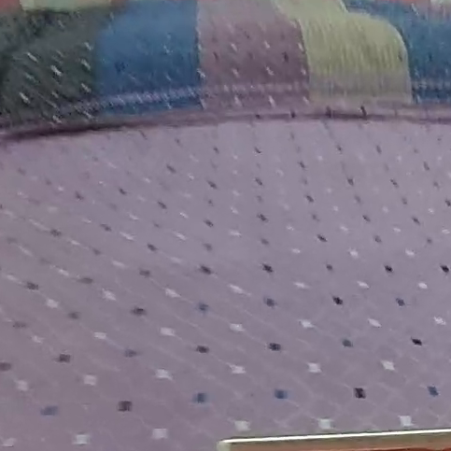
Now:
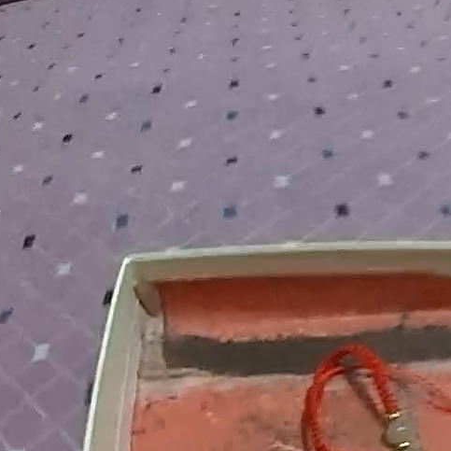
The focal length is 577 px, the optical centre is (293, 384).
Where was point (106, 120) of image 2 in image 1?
[168, 297]
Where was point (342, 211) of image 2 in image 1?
[359, 394]
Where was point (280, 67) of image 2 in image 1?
[302, 251]
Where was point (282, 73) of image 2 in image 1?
[304, 258]
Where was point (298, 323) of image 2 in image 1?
out of view
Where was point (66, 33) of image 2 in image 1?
[110, 188]
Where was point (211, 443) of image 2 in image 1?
out of view
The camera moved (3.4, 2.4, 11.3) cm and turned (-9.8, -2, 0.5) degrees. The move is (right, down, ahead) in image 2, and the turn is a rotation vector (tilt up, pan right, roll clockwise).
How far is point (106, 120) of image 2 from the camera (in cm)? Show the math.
In image 1: (168, 297)
Lens distortion: too large to triangulate
Estimated depth ≈ 33.6 cm
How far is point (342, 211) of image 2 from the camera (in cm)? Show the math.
In image 1: (359, 394)
Lens distortion: too large to triangulate
Estimated depth ≈ 27.1 cm
